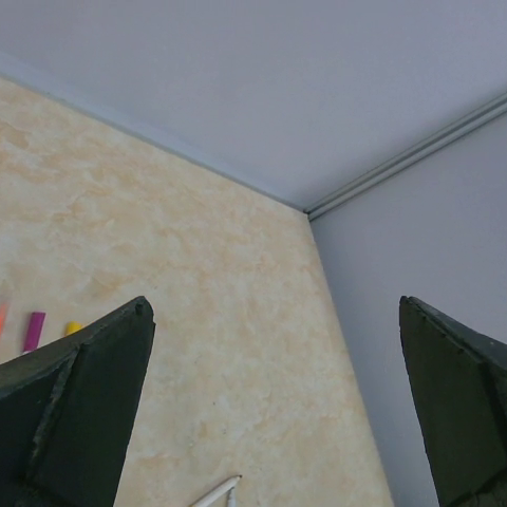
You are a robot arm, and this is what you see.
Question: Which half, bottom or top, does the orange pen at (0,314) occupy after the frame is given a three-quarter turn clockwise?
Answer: Bottom.

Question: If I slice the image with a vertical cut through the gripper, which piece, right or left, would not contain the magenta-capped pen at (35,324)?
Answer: Right.

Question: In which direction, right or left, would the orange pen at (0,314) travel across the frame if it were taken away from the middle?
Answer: Left.

